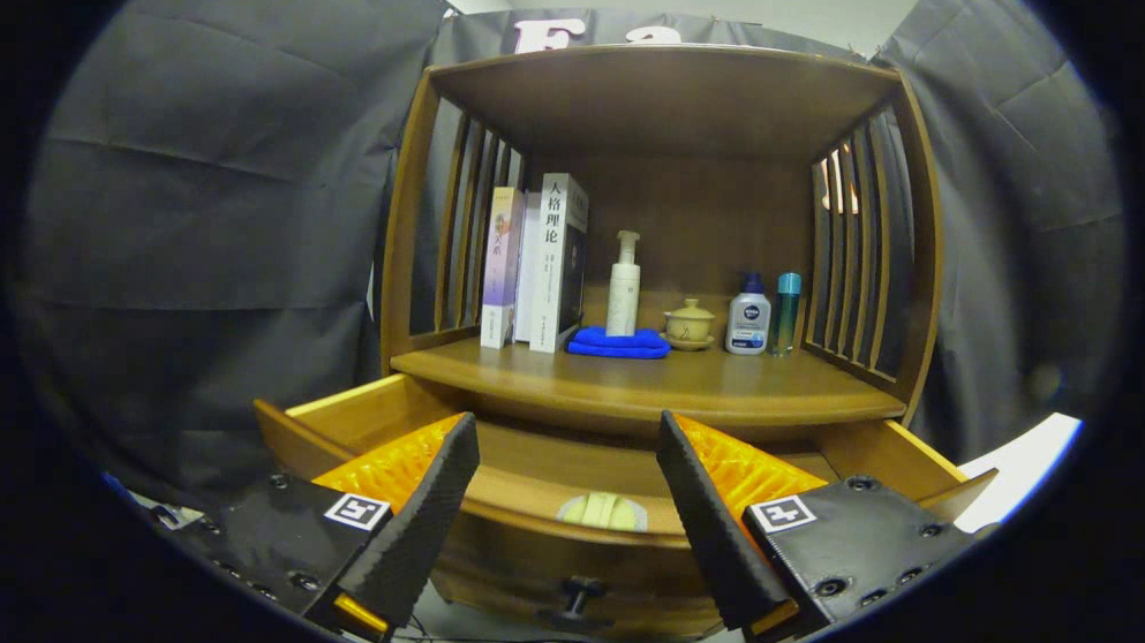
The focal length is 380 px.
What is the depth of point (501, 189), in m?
0.49
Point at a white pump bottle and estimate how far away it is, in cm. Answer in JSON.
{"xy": [623, 270], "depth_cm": 54.7}
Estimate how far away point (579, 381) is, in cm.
35.9
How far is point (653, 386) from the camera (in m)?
0.35
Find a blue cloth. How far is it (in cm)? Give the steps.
Location: (643, 345)
Edge pixels: (570, 342), (669, 344)
Size in pixels = √((669 - 570)² + (344 - 342)²) = 99 px
Actual size ≈ 12.9 cm
Distance = focal length · actual size / size in pixels = 380 · 12.9 / 99 = 49.5 cm
